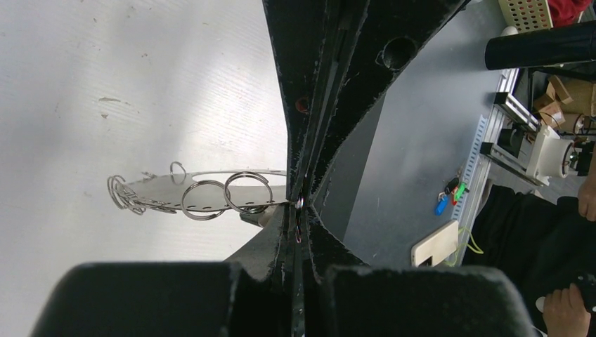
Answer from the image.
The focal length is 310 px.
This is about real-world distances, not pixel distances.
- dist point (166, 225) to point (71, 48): 19 centimetres
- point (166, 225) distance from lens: 34 centimetres
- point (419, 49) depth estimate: 8 centimetres
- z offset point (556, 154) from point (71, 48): 58 centimetres
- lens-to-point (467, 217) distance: 76 centimetres
